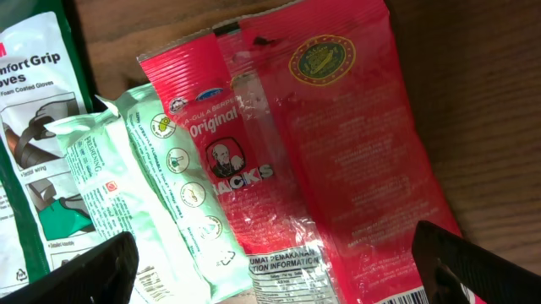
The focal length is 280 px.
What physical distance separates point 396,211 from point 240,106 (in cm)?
8.2

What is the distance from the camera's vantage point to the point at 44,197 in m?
0.166

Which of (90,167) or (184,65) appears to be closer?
(184,65)

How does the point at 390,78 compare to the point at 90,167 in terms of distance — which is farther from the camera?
the point at 90,167

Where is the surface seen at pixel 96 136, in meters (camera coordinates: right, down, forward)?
(-0.091, -0.008, 0.145)

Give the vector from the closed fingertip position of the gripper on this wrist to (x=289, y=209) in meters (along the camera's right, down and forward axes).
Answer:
(0.010, -0.009, 0.024)

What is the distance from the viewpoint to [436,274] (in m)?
0.083

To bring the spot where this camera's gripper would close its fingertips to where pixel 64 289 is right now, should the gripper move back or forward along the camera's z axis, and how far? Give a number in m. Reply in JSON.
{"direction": "back", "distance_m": 0.031}

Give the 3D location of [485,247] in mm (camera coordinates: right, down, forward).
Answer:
(103, 45, 128)

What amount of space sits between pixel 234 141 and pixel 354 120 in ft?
0.172

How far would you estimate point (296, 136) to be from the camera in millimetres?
117

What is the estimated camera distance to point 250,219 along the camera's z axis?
0.123 metres

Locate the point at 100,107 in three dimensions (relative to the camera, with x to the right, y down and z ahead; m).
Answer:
(-0.105, -0.027, 0.170)

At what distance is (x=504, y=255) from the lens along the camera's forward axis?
12.7 centimetres

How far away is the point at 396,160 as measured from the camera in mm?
118

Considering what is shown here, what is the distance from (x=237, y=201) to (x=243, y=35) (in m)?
0.073

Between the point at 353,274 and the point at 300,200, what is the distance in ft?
0.129

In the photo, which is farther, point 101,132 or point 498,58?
point 101,132

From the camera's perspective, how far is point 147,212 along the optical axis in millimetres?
144

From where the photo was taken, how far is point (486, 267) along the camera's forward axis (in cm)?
6.4

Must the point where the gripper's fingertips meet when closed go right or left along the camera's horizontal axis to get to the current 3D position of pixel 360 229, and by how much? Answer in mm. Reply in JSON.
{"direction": "right", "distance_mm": 40}

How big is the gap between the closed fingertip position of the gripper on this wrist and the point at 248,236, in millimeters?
32

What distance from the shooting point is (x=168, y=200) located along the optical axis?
14.0 centimetres

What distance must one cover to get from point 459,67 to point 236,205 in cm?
12.0

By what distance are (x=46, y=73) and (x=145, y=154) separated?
0.090m
